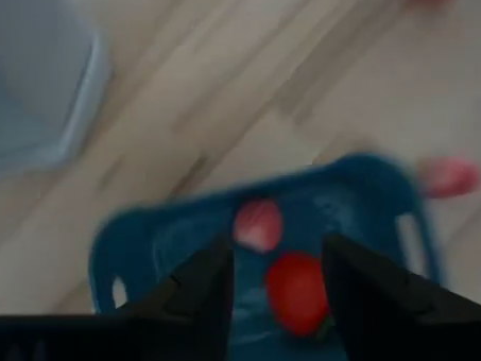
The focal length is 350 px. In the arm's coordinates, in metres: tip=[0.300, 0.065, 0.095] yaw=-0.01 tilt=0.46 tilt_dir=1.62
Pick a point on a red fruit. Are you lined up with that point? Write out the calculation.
Red fruit: at (294, 281)
Spot straight below the gripper: (269, 239)
Offset right in the picture ≈ 0.013 m
Offset up in the picture ≈ -0.022 m
Picture right, in the arm's axes = (cos(yaw), sin(yaw)) = (cos(-0.01), sin(-0.01)) = (1.000, -0.010)
Picture up, in the arm's axes = (-sin(yaw), cos(yaw)) = (0.010, 1.000)
Move = offset right × picture right + offset up × picture up = 0.013 × (1.000, -0.010) + (-0.022) × (0.010, 1.000) = (0.013, -0.022) m
Goal = tip + move = (0.300, 0.065) + (0.013, -0.022) = (0.313, 0.043) m
Length of the move = √(0.013² + (-0.022)²) = 0.026 m
Lined up (within 0.02 m)? 0.026 ≥ 0.02, so no
